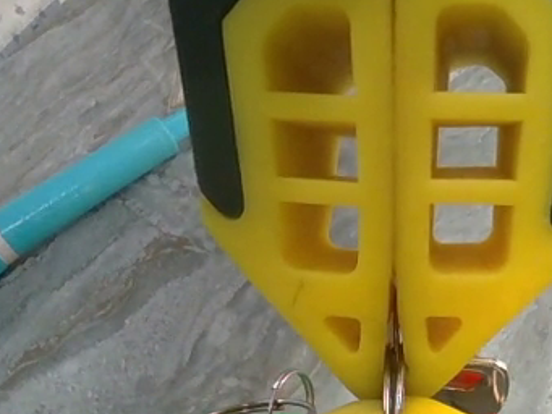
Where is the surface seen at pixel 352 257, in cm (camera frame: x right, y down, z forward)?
(1.1, 0.7, 8.9)

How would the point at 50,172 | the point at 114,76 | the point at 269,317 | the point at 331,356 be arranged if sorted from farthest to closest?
the point at 114,76
the point at 50,172
the point at 269,317
the point at 331,356

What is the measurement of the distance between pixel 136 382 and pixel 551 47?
0.333 m

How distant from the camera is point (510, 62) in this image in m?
0.076

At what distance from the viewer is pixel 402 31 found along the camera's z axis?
70 mm

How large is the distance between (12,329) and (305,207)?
38.5 centimetres

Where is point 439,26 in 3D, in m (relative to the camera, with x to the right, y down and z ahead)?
(0.019, -0.021, 0.070)

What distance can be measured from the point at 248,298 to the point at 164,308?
0.176 feet

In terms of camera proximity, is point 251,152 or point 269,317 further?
point 269,317

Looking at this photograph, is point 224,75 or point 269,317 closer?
point 224,75

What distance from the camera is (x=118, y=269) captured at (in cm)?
43.2

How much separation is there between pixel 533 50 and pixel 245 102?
0.114 ft

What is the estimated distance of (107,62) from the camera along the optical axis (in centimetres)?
65.0

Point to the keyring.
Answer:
(394,380)

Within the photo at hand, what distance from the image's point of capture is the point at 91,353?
15.32 inches

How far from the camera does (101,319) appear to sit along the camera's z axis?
1.330ft

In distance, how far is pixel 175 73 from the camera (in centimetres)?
59.0

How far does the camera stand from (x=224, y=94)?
0.261 feet
